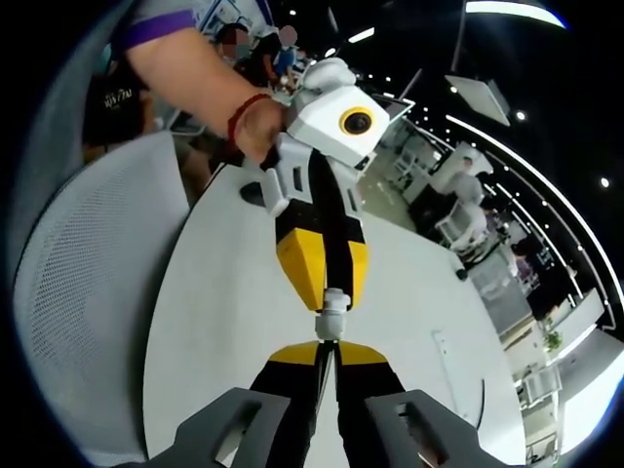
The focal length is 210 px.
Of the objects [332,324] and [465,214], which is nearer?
[332,324]

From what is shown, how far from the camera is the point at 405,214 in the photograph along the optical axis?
352.2 cm

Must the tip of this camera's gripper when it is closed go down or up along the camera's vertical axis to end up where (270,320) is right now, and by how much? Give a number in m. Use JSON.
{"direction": "down", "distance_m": 0.050}

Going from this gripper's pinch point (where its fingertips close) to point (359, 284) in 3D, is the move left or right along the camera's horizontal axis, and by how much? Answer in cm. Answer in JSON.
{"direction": "right", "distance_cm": 2.1}

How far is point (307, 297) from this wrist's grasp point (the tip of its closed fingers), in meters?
0.03

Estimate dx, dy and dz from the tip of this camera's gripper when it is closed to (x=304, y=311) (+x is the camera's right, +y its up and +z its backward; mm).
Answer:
(-32, -48, -194)

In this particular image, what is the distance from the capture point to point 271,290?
0.32 metres

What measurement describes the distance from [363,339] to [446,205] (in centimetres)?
313.2

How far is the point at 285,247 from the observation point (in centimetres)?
12.4

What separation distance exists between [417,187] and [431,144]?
144.0 cm

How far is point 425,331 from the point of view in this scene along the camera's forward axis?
42.6 centimetres

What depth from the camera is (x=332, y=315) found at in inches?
4.56

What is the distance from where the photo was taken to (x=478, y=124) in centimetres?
300.1

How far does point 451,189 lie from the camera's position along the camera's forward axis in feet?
8.98

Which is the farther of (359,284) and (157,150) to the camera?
(157,150)

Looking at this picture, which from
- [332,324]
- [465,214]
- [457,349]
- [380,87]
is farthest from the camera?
[380,87]

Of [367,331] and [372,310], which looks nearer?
[367,331]

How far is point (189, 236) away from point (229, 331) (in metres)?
0.18

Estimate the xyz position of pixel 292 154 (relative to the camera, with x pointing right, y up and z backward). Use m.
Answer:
(-0.022, 0.068, -0.148)

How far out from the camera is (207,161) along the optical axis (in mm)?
935

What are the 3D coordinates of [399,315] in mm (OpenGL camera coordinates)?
(173, -162, -421)

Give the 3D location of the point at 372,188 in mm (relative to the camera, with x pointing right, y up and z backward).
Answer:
(918, 978, -3556)

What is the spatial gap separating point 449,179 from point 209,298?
3604 millimetres

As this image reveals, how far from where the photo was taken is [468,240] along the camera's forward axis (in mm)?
2337

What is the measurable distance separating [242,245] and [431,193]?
11.784 feet

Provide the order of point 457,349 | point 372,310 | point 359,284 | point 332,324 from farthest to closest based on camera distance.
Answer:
point 457,349, point 372,310, point 359,284, point 332,324

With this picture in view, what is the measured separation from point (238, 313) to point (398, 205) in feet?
12.56
